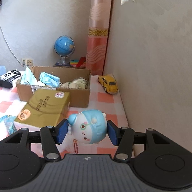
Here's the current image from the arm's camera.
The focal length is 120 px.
(1) How much is the width of the yellow toy car at (x=108, y=84) (centimetres)?
Solution: 5.4 centimeters
(2) Given the cardboard box at (x=79, y=97) and the teal tassel at (x=11, y=125), return the one closer to the camera.
Solution: the teal tassel
(3) Between the gold tissue pack at (x=44, y=110) and the yellow toy car at (x=108, y=84), which is further from where the shot was taken?
Solution: the yellow toy car
